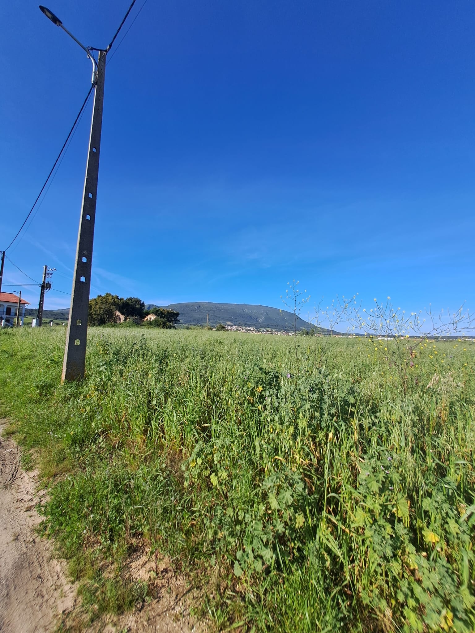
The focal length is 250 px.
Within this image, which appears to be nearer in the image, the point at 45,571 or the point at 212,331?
the point at 45,571

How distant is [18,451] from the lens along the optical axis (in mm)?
3336

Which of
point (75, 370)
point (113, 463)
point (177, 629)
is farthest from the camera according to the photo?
point (75, 370)

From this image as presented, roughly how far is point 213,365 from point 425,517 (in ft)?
13.0

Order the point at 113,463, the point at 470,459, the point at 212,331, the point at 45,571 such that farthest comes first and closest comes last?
the point at 212,331
the point at 113,463
the point at 470,459
the point at 45,571

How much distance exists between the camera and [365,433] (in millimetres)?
2516

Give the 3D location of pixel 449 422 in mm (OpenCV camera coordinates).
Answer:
(2288, 1145, 2680)

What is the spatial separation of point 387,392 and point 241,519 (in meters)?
2.47

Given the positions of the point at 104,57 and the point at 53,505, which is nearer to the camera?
the point at 53,505

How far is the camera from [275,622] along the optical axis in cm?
141

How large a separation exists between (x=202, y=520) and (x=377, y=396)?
2.51 m

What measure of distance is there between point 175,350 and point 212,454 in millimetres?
4831

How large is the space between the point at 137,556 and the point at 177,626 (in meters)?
0.58

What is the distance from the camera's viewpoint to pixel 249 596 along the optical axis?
1.54 metres

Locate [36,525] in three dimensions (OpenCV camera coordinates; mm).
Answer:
(-1763, 1833, 2176)

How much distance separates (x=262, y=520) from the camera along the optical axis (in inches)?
72.6

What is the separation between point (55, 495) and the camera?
7.72 feet

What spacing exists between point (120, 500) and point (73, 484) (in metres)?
0.63

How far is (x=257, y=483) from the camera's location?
7.15 ft

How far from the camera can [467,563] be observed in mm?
1261

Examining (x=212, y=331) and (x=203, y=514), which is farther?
(x=212, y=331)

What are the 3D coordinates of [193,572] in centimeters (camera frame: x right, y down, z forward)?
(-31, 181, 176)

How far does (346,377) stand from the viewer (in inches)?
167
